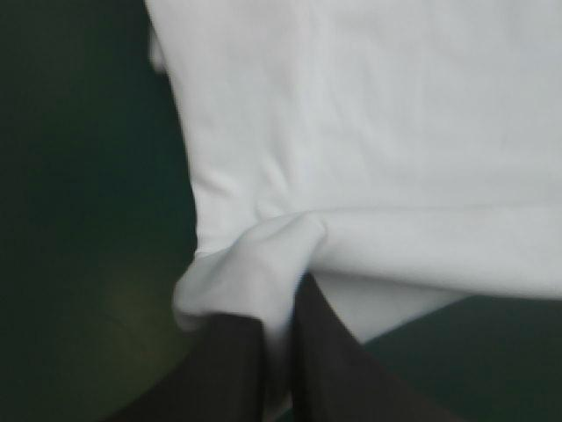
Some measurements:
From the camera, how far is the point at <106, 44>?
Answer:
I'd estimate 26.9 centimetres.
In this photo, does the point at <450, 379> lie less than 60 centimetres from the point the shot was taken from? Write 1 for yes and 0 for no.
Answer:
1
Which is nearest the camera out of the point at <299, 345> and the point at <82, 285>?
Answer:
The point at <299, 345> is nearer the lens.
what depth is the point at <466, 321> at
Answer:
That's 25.5 centimetres.
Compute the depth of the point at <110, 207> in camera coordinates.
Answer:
It's 26.3 centimetres away.
